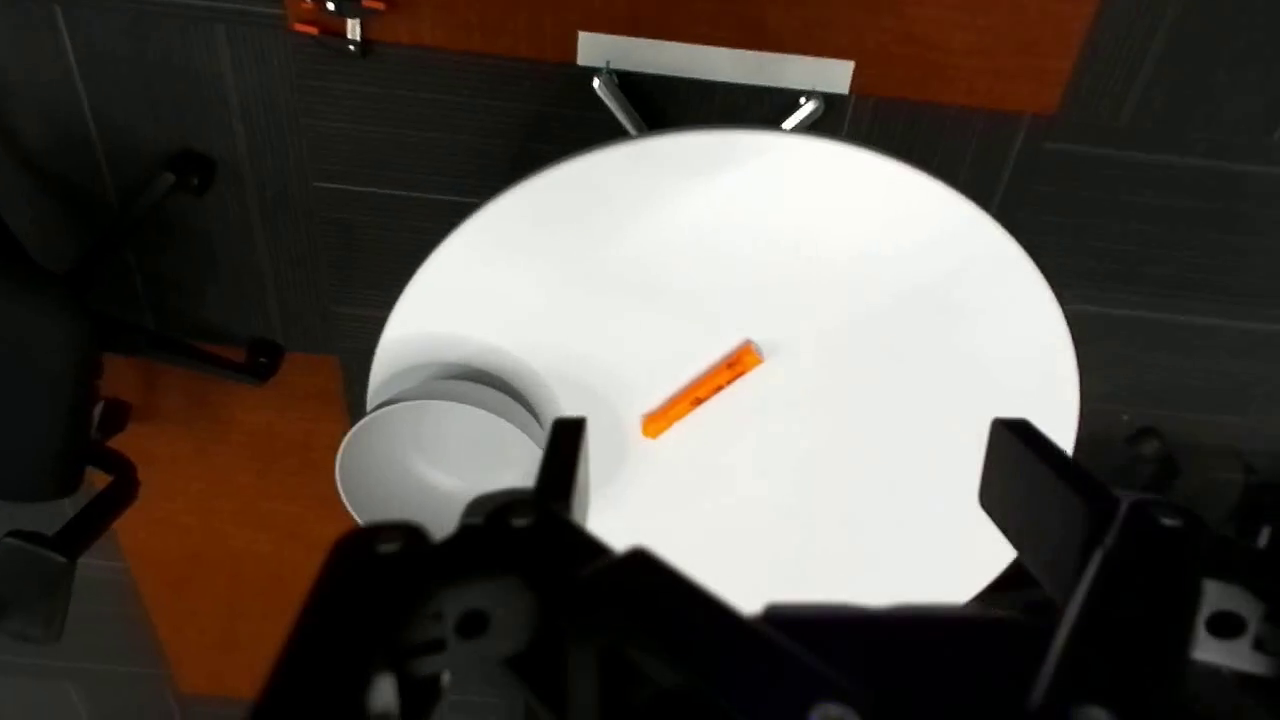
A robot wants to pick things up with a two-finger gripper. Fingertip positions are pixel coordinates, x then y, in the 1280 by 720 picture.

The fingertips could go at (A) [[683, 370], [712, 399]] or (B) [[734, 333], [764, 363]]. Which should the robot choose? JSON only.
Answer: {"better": "A", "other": "off_balance"}

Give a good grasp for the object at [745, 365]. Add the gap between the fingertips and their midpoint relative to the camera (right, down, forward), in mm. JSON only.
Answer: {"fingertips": [[673, 358], [714, 414]], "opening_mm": 63, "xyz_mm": [39, 20, 585]}

